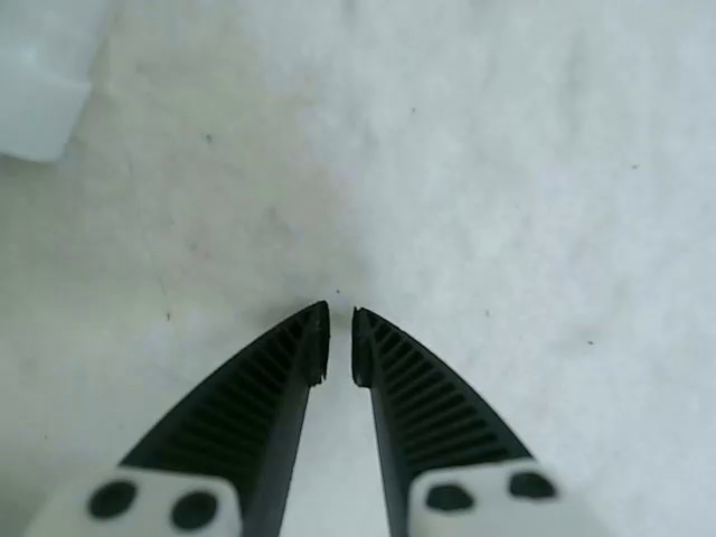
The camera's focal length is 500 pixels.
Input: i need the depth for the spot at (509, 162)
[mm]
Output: 122 millimetres.
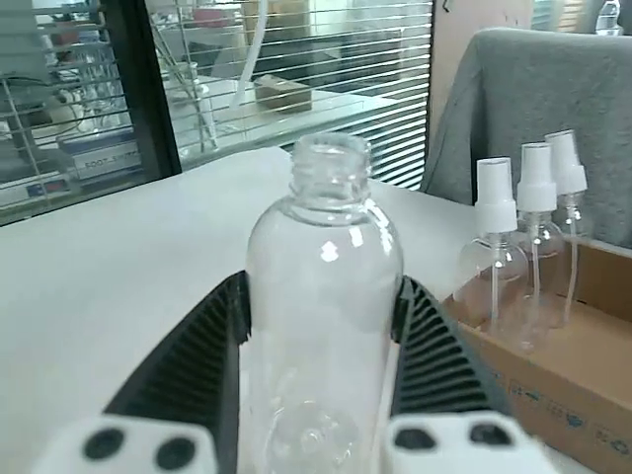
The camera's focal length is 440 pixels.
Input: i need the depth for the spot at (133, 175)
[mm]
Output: 865 millimetres.
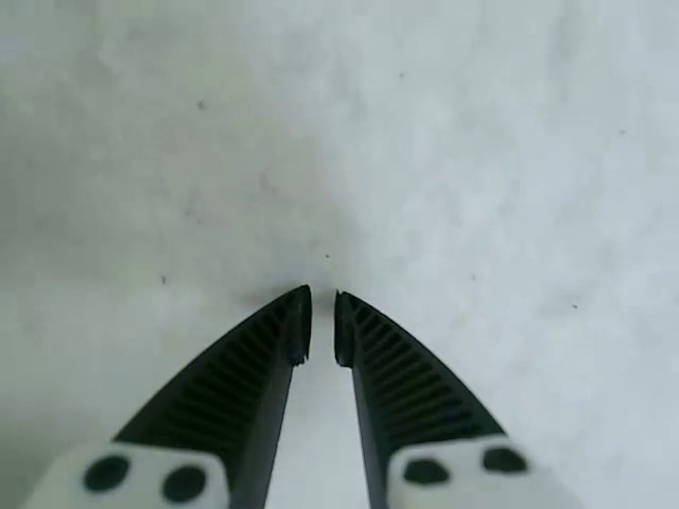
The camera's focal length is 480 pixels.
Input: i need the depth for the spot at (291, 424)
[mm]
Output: 146 millimetres.
